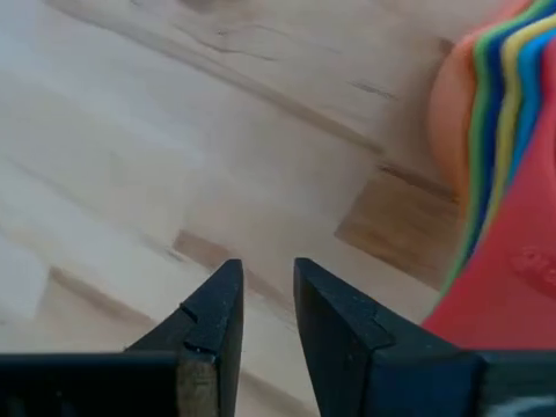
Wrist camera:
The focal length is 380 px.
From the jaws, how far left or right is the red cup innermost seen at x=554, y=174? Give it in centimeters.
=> right 6.0
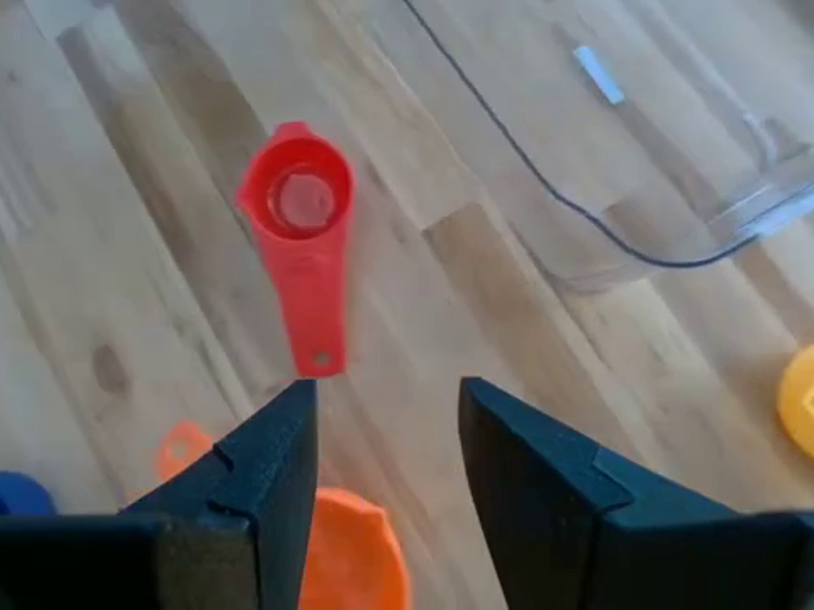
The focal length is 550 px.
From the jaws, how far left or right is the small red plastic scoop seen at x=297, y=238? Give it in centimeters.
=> left 3.5
